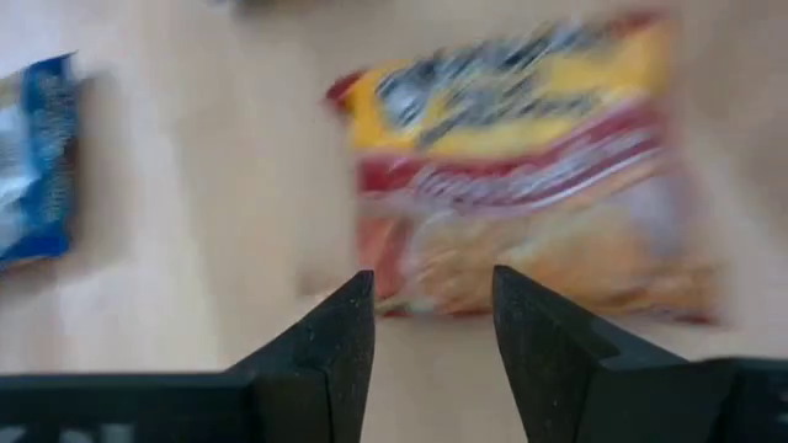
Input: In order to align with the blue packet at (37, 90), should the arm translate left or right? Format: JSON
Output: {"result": "left"}
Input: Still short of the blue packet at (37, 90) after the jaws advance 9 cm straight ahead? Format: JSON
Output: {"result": true}
